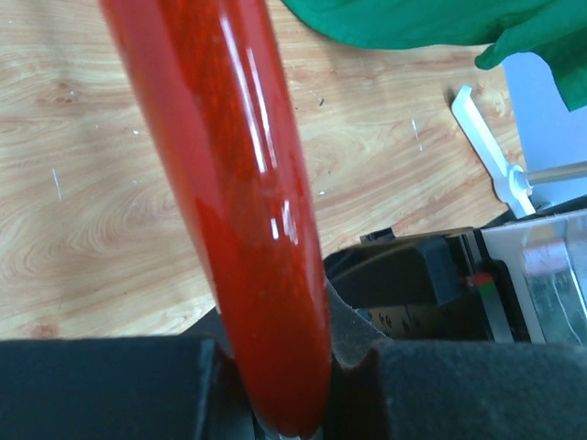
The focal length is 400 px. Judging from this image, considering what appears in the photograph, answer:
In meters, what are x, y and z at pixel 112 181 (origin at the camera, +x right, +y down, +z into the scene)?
(-0.139, -0.030, 0.305)

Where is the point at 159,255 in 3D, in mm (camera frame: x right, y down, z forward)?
(-109, 29, 321)

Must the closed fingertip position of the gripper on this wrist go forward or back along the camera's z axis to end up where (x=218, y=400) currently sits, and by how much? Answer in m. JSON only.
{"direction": "back", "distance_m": 0.109}

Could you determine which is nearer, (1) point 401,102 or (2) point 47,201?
(2) point 47,201

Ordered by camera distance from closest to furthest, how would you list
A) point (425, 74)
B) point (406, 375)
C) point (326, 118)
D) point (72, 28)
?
point (406, 375)
point (72, 28)
point (326, 118)
point (425, 74)

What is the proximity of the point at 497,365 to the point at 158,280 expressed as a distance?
0.314m

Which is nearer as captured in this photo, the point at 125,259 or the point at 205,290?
the point at 125,259

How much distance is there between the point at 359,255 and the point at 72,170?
224 mm

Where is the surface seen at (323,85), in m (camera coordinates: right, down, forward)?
(0.033, -0.148, 0.438)

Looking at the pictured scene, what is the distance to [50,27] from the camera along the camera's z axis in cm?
28.8

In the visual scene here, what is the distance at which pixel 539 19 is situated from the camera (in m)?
0.321

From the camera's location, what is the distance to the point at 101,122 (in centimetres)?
30.4

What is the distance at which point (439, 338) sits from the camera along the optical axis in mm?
156

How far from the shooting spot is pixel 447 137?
0.570 m

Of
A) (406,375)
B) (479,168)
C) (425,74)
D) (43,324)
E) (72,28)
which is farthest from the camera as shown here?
(479,168)

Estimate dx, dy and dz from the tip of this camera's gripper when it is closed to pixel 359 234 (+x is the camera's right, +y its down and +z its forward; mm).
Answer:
(74, -4, 304)

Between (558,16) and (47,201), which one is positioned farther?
(558,16)

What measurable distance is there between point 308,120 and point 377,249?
0.908 ft

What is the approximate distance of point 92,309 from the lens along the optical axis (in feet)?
0.950

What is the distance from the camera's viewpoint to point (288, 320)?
52 mm

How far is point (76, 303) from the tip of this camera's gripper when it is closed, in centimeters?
21.1

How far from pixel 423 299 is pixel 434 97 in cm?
49.3

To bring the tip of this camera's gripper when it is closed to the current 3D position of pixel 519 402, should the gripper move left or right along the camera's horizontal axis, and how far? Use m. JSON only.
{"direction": "right", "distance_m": 0.018}

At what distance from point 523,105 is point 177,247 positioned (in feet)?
2.315

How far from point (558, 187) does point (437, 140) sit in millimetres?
287

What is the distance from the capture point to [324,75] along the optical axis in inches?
17.36

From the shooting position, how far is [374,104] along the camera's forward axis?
0.485 meters
